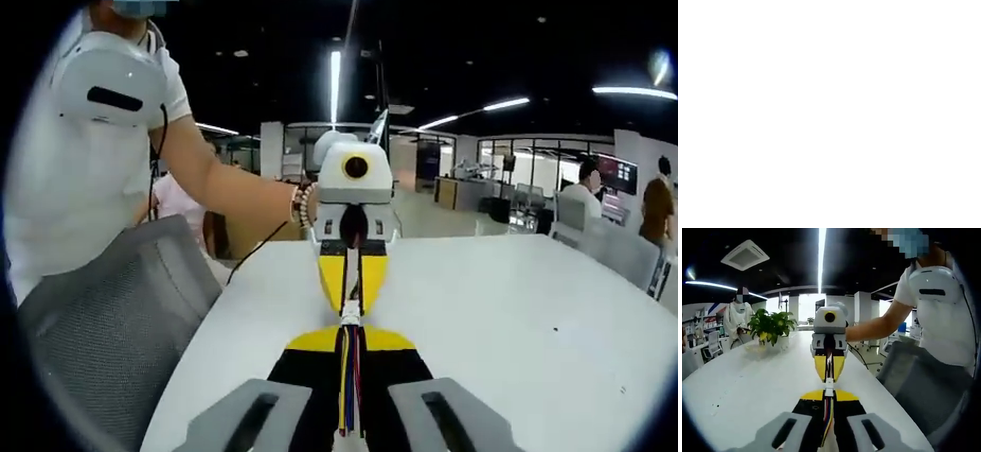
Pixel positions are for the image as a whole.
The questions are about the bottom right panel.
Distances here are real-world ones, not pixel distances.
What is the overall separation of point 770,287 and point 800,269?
88.15 inches

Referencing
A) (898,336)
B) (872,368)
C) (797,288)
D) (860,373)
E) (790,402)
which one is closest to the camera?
(790,402)

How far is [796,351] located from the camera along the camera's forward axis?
67.8 centimetres

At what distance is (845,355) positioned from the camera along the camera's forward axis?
0.202 m

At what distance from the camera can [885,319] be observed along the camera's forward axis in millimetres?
356

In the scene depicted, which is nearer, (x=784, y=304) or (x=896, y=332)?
(x=784, y=304)

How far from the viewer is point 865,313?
4767mm

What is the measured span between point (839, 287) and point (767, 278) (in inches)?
136.88

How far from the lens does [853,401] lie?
0.079 metres

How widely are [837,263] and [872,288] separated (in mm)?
2647

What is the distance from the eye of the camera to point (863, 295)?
4.555 m

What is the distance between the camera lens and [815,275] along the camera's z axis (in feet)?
10.917

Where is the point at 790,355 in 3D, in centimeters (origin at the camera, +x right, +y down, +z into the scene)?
(-26.0, 7.0, 60.9)

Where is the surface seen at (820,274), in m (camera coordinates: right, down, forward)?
(-0.344, -2.459, 2.843)

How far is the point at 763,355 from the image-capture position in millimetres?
582

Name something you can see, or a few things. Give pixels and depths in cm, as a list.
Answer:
- long white table (752, 377): 31.8 cm
- potted plant (770, 324): 54.8 cm
- small white JST connector (829, 387): 12.3 cm

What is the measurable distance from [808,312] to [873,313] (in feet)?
11.923

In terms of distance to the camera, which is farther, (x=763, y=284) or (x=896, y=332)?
(x=763, y=284)
